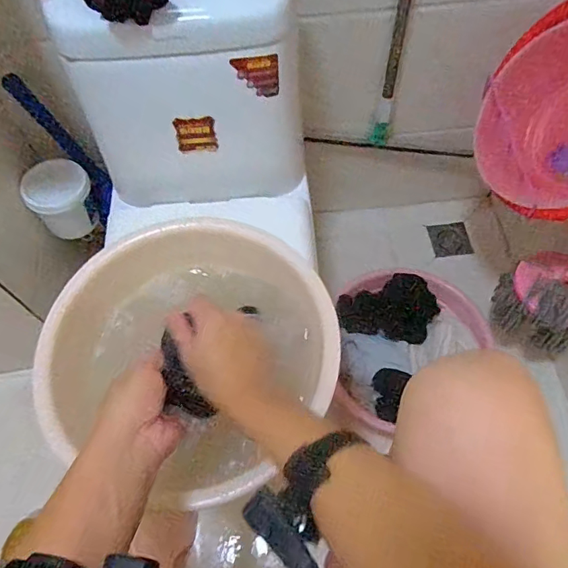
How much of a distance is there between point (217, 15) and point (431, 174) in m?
0.822

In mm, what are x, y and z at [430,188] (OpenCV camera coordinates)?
(400, -262, 1305)

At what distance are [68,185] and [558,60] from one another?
3.092 ft

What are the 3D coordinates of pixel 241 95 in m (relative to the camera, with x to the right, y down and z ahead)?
(-0.075, -0.328, 0.833)

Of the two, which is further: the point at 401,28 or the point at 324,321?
the point at 401,28

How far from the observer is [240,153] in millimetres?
898

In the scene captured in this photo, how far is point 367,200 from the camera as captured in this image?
4.395 ft

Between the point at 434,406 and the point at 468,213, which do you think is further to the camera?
the point at 468,213

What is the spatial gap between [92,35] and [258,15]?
22.9 cm

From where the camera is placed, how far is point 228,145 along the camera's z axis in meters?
0.881

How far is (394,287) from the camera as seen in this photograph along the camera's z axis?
109.4 centimetres

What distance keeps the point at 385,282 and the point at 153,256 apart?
0.607m

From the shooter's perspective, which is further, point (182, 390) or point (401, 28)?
point (401, 28)

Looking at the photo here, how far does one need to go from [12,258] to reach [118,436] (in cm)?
77.5

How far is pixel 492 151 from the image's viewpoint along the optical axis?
904mm

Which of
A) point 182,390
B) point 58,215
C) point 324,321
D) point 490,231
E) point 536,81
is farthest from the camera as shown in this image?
point 490,231

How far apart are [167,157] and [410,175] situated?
716 mm

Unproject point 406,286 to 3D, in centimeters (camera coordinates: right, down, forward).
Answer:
(28.0, 0.5, 108.8)

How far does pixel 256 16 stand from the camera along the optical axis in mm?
645

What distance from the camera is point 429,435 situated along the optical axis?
0.360 meters

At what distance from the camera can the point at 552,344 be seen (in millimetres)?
932

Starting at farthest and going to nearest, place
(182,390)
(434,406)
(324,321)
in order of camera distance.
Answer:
1. (324,321)
2. (182,390)
3. (434,406)

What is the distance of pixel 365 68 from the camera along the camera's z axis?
989 millimetres
